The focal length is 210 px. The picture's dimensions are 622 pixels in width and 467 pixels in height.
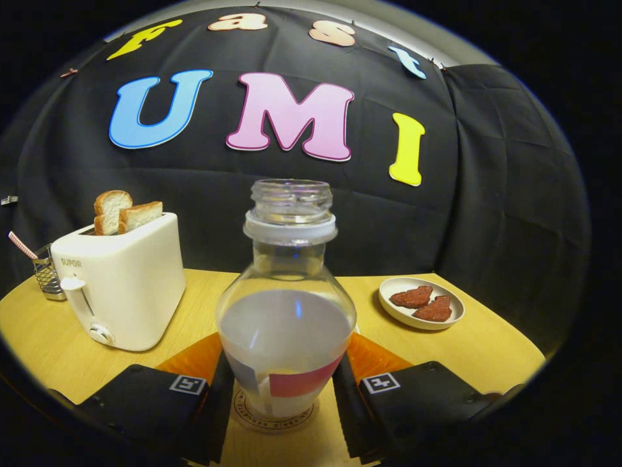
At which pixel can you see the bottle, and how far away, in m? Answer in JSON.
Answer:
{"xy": [286, 311], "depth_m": 0.076}

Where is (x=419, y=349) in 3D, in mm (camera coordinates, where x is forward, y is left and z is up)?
(258, -182, -208)

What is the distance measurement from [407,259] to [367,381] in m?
0.798

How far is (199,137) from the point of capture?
43.4cm

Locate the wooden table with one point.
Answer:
[488,344]

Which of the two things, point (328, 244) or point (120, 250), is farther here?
point (328, 244)

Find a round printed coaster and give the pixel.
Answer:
(275,425)

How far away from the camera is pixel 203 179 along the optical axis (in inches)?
18.39

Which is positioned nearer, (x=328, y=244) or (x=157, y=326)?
(x=157, y=326)

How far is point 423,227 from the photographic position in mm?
768

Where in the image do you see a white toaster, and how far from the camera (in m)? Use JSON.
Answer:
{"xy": [122, 292], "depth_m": 0.140}

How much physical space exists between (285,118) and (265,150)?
4.93 inches

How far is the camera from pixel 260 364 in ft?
0.230

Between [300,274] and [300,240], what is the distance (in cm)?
1.8

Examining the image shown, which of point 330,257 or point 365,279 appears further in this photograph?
point 330,257

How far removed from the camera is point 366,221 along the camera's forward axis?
657 mm

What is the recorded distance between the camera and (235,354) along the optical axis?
0.074 m

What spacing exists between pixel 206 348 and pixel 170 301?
22.8cm

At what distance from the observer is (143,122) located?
0.359m

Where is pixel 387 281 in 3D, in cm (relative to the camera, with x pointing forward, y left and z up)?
(44.4, -17.3, -11.9)

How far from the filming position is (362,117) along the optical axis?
57.1 cm
